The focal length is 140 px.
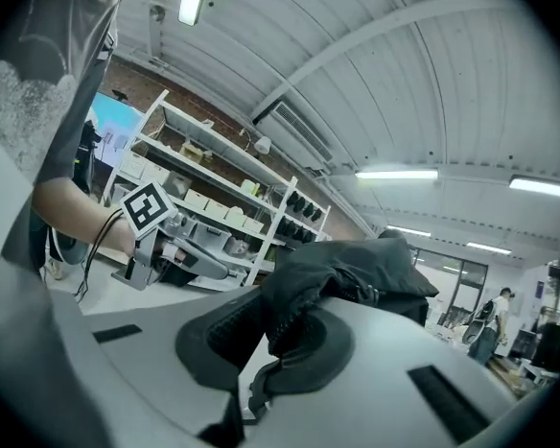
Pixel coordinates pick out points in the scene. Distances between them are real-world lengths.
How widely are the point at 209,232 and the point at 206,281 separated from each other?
0.65 metres

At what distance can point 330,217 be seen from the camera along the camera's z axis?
13.062ft

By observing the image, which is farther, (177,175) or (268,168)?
(268,168)

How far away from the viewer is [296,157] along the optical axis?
2.62 metres

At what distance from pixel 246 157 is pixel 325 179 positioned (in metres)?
1.91

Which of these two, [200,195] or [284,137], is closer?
[200,195]

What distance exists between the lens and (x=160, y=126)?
1.37 meters

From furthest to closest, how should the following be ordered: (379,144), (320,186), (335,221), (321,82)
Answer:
(335,221) > (320,186) > (379,144) > (321,82)

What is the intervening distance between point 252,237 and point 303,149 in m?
1.78

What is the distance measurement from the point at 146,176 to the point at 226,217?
3.286ft

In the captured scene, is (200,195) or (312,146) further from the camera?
(312,146)

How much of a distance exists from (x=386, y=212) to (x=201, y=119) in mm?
4882

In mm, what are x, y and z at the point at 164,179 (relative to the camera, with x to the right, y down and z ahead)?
(-1174, -438, 1187)

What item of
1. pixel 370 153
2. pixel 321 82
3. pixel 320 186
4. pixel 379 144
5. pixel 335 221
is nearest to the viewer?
pixel 321 82

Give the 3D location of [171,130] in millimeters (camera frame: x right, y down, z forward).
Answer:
(-1553, -1321, 1524)

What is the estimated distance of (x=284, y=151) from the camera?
256.8 cm

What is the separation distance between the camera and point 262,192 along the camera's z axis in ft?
8.56

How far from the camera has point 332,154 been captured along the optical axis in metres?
2.25

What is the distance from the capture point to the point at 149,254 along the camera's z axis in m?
0.16

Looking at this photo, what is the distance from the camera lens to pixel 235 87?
5.506 ft

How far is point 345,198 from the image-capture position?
14.014ft

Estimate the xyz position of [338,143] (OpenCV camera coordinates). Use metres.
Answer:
(0.917, -1.220, 1.959)

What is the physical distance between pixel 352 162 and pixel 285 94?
5.471 feet
